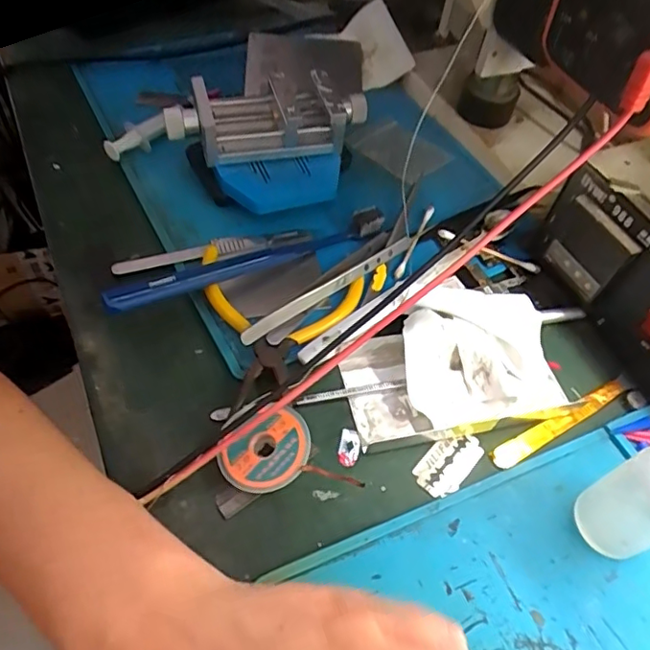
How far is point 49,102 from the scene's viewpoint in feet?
1.56

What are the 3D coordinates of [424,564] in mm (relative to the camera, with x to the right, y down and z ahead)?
(47, 112, 257)

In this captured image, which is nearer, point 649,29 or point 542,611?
point 649,29

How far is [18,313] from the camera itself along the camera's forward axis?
122.2 centimetres

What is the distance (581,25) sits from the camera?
0.25 meters

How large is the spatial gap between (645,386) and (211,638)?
0.883 ft

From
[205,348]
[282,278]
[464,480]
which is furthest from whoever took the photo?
[282,278]

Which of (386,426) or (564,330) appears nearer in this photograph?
(386,426)

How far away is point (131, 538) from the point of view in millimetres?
226

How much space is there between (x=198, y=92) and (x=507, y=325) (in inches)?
9.29

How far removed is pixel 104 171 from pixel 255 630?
0.35 metres

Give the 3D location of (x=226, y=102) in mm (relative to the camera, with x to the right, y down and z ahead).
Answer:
(-70, -158, 389)

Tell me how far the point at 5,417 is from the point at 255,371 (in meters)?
0.12

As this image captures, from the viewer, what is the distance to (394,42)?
458mm

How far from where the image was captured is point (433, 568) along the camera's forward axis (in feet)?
0.84

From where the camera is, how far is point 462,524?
0.886 feet

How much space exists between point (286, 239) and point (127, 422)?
0.16 meters

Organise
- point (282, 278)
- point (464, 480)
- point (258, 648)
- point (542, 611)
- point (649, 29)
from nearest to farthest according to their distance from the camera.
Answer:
point (258, 648) < point (649, 29) < point (542, 611) < point (464, 480) < point (282, 278)

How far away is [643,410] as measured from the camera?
0.31 metres

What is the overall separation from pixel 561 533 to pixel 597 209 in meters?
0.18

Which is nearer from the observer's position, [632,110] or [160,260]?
[632,110]

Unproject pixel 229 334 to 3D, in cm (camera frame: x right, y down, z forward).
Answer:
(-5.6, 0.5, 32.4)

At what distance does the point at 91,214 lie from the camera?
1.351 ft
